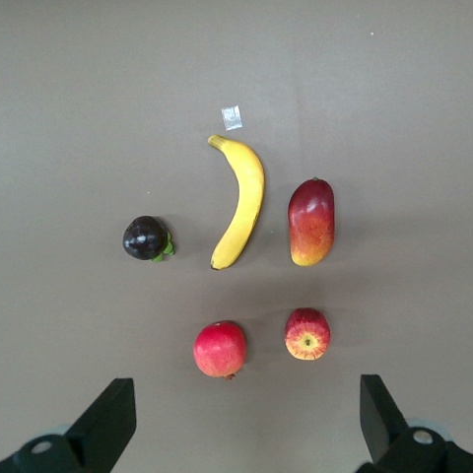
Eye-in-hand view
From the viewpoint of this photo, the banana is 52 centimeters away.
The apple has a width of 7 centimeters.
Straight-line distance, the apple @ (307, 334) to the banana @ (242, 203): 21 centimeters.
